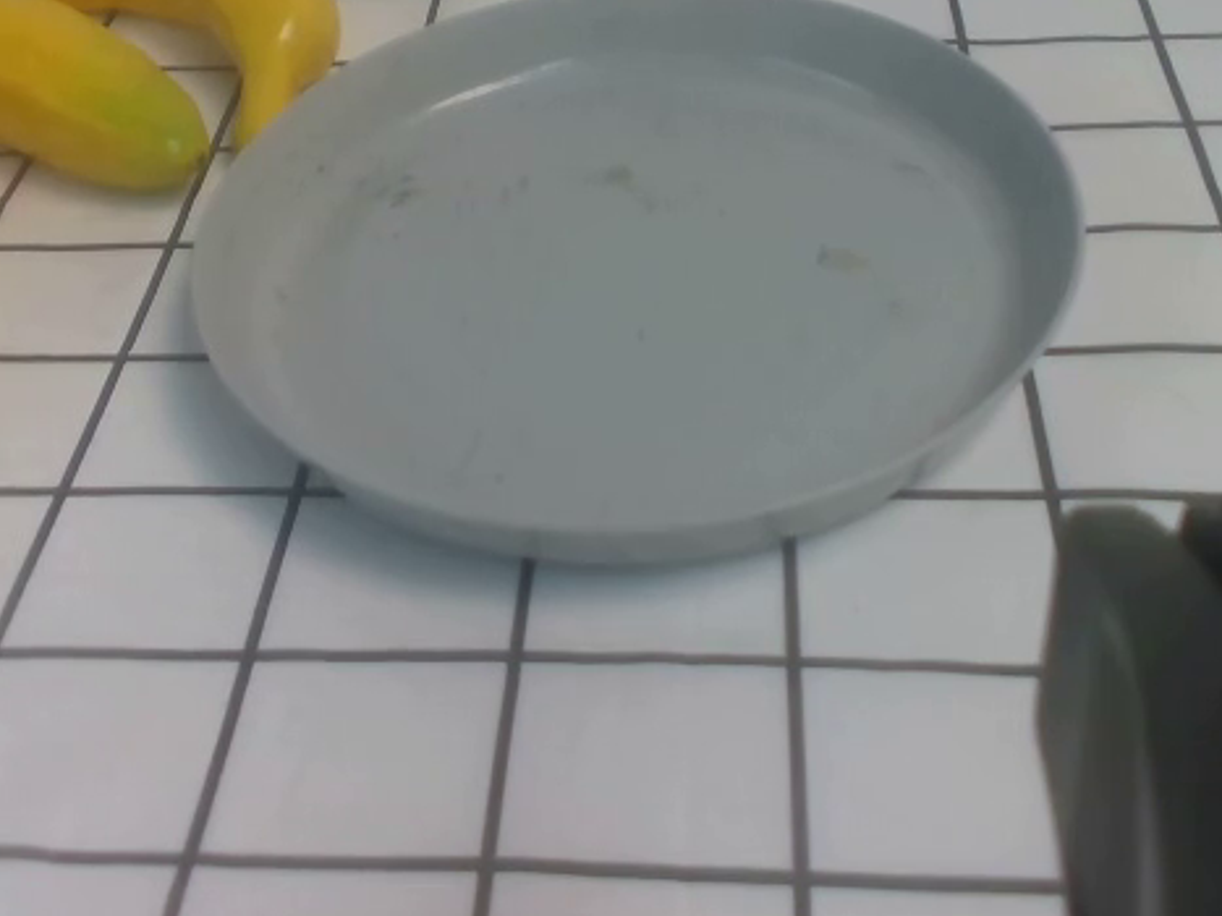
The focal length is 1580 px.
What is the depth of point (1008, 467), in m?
0.303
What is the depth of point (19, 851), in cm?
26.1
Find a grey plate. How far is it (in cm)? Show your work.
Position in the image: (618, 273)
Endpoints: (194, 291), (1078, 257)
Size in the image = sqrt((1078 - 194)^2 + (291 - 257)^2) = 885 px
Physical size: about 18.4 cm
Depth = focal length * physical size / size in the image = 1580 * 18.4 / 885 = 32.8 cm
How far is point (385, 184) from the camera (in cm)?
38.7
